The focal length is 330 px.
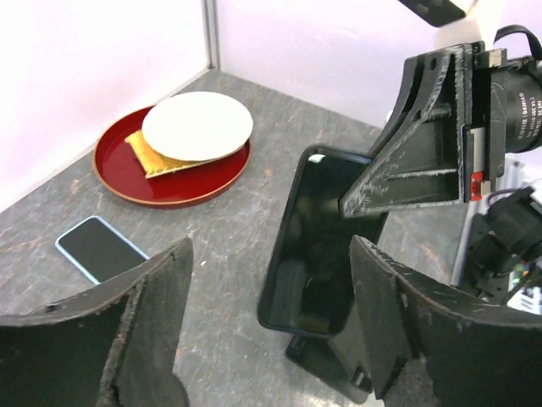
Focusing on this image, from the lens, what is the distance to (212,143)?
653 millimetres

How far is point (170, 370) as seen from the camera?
0.119 meters

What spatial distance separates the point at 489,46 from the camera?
8.14 inches

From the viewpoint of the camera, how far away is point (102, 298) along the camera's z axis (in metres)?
0.084

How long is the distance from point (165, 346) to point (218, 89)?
0.812m

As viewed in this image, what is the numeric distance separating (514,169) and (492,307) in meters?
0.786

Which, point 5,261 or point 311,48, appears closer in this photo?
point 5,261

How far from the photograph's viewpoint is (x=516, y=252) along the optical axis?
0.455 m

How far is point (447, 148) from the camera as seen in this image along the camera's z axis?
22.2 cm

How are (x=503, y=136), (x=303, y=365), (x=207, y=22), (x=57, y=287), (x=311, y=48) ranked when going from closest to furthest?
(x=503, y=136), (x=303, y=365), (x=57, y=287), (x=311, y=48), (x=207, y=22)

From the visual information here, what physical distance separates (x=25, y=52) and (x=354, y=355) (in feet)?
2.147

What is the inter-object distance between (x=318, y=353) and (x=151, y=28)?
0.724 metres

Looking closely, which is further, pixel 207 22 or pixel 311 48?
pixel 207 22

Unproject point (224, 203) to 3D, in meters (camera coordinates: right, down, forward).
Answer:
(-0.092, -0.001, 0.599)

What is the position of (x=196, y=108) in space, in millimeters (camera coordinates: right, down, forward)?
(-167, -204, 699)

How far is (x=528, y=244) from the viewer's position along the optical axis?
437 mm

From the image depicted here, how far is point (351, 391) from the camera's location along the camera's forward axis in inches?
16.12

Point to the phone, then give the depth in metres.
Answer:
(318, 237), 0.232 metres
